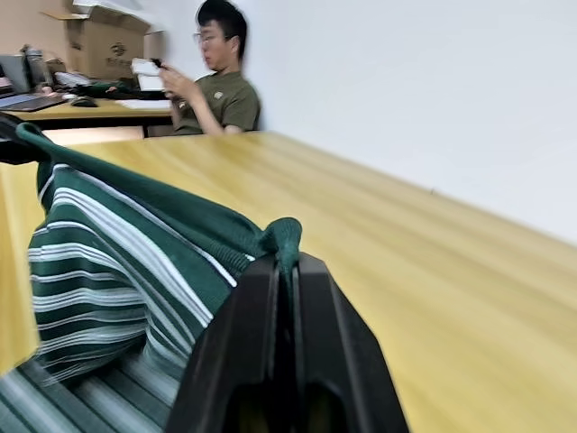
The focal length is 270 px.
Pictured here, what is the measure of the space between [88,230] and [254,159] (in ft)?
2.249

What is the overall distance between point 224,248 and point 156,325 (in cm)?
8.3

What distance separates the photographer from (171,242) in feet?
0.430

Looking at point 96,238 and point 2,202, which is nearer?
point 96,238

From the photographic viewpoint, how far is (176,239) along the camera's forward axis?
130 mm

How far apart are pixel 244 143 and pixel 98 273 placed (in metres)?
0.820

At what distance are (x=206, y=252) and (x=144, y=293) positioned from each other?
59 mm

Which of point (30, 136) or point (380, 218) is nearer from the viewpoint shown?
point (30, 136)

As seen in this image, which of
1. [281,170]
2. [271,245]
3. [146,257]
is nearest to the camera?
[271,245]

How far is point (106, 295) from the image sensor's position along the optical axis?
186 millimetres

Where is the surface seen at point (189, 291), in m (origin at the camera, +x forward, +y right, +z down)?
(0.128, -0.046, 0.027)

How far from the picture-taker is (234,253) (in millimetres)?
116

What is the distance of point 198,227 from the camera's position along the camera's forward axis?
125mm

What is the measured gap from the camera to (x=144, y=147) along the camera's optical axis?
2.634ft

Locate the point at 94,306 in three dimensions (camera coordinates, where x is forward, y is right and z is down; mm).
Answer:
(189, -135, 49)

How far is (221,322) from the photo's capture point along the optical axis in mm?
65

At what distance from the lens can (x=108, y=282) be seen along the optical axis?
181mm

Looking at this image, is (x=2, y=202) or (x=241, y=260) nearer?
(x=241, y=260)

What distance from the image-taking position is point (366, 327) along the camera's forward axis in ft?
0.217

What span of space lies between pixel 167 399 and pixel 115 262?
131 millimetres

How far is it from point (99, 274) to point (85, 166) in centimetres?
6.8

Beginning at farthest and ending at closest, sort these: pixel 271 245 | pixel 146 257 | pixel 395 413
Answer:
pixel 146 257 → pixel 271 245 → pixel 395 413

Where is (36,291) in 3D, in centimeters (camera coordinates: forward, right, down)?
(17.4, -16.2, 3.7)
